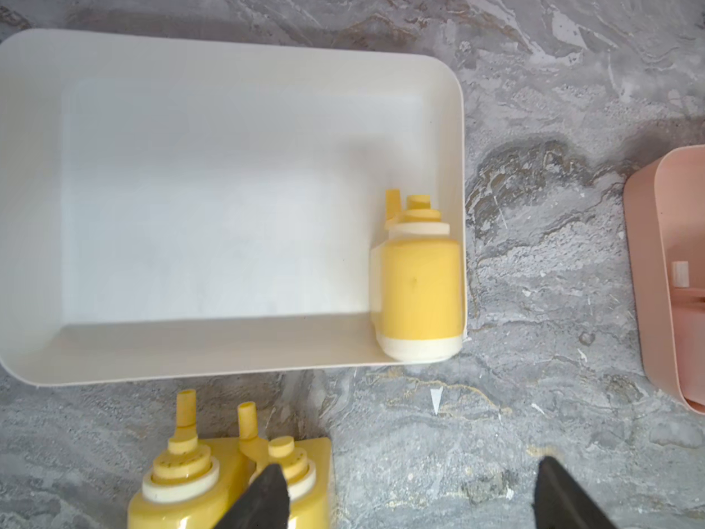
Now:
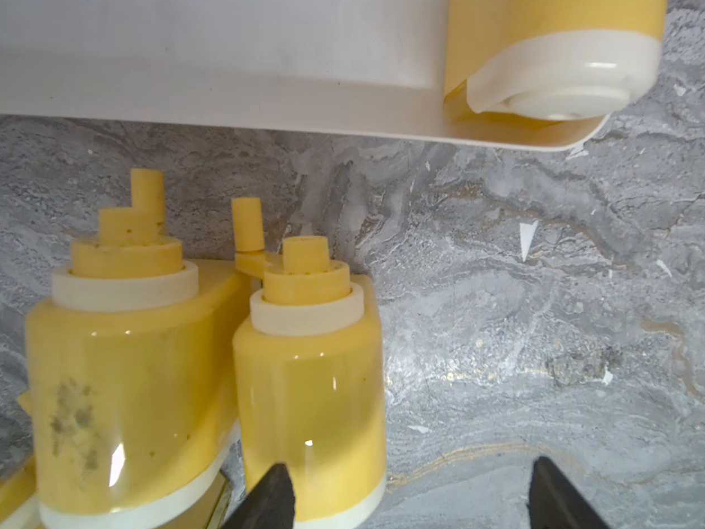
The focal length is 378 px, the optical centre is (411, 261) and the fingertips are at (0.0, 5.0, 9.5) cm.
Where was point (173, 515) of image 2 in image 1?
out of view
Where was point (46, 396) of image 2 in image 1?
out of view
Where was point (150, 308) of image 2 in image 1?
[194, 497]
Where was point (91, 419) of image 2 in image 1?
out of view
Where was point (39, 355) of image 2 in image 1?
out of view
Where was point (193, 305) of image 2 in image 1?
[217, 490]
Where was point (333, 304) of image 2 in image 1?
[296, 484]
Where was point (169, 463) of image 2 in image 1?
out of view
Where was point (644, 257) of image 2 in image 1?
[521, 403]
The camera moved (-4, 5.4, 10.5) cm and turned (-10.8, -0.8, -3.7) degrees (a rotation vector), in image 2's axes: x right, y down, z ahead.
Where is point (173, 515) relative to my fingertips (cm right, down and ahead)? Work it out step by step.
Match in image 1: out of view, so can't triangulate
Depth by eye ≈ 11.0 cm
Right of the camera ≈ -6.9 cm
Down from the camera ≈ 6.9 cm
Offset = (right, down, depth) - fingertips = (-6.9, 6.9, 11.0) - (0.0, 5.0, 9.5) = (-6.9, 1.9, 1.5) cm
Between the fingers? no
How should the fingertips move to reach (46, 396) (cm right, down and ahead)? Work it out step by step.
Match in image 1: out of view, so can't triangulate
Depth by eye ≈ 9.5 cm
Right of the camera ≈ -9.2 cm
Down from the camera ≈ 3.2 cm
Offset = (right, down, depth) - fingertips = (-9.2, 3.2, 9.5) - (0.0, 5.0, 9.5) = (-9.2, -1.8, 0.0) cm
Between the fingers? no
